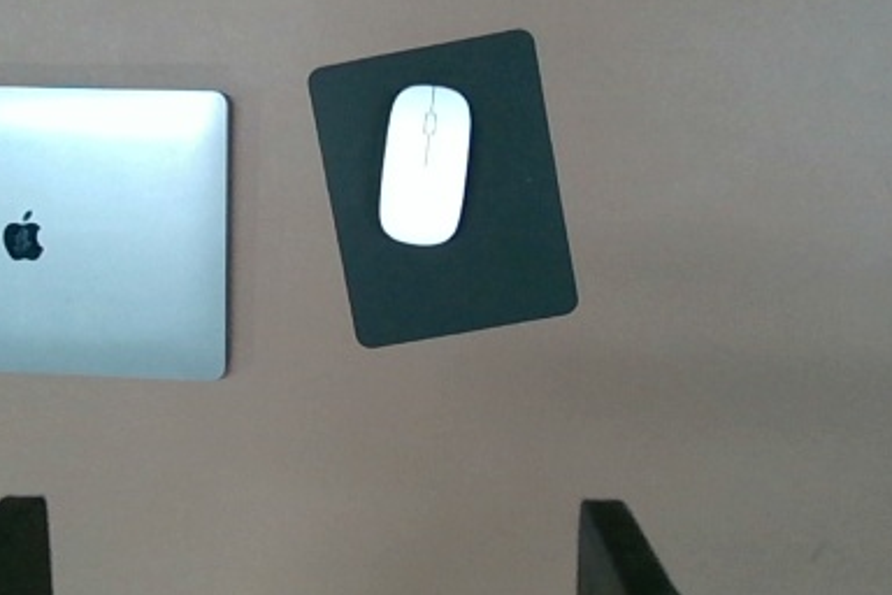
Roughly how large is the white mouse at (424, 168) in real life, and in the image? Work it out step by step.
True size ≈ 11.2 cm
Opposite edges: (415, 245), (434, 86)
Size in the image = √((434 - 415)² + (245 - 86)²) = 160 px
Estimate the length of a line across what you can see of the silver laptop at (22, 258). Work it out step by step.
True size ≈ 20.8 cm
Opposite edges: (20, 370), (26, 89)
Size in the image = √((26 - 20)² + (370 - 89)²) = 281 px
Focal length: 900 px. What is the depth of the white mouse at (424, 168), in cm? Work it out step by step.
Depth = focal length × true size / size in the image = 900 × 11.2 / 160 = 63.0 cm
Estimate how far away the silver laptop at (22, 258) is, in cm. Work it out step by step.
Depth = focal length × true size / size in the image = 900 × 20.8 / 281 = 66.6 cm
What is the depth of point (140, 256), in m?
0.66
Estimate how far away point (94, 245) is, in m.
0.66
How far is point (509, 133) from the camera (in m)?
0.65
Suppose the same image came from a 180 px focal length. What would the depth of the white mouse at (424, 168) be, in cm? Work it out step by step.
Depth = focal length × true size / size in the image = 180 × 11.2 / 160 = 12.6 cm
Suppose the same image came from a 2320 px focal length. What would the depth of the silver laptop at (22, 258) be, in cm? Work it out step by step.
Depth = focal length × true size / size in the image = 2320 × 20.8 / 281 = 171.7 cm
